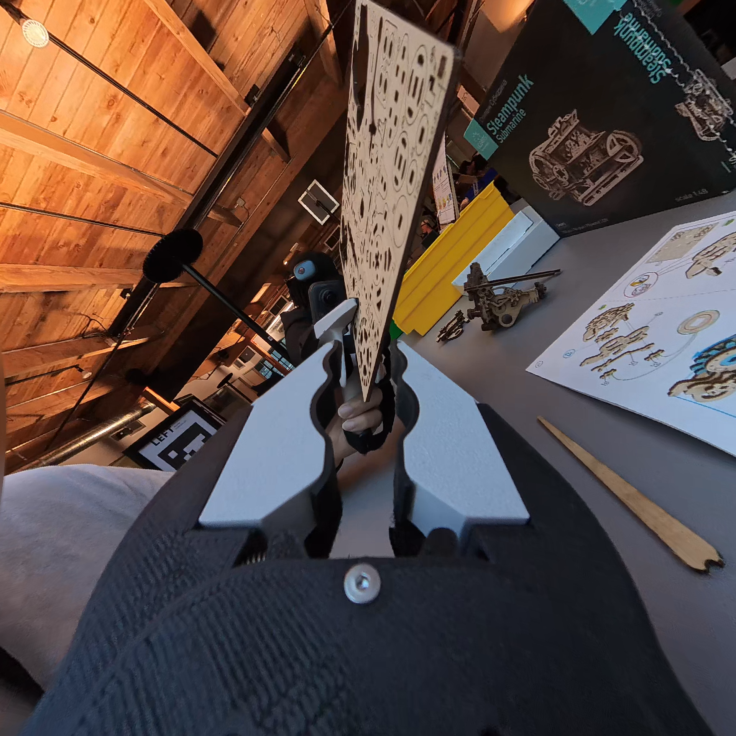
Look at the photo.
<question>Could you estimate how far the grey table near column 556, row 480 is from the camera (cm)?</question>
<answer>7.1 cm</answer>
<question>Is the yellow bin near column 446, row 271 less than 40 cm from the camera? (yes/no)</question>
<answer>No</answer>
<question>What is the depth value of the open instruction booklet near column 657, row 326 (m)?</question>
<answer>0.163 m</answer>
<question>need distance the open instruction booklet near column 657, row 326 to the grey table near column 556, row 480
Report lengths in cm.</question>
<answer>15.0 cm</answer>
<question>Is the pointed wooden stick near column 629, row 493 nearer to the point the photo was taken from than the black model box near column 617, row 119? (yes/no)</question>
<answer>Yes</answer>
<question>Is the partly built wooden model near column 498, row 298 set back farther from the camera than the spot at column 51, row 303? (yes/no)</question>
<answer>No</answer>
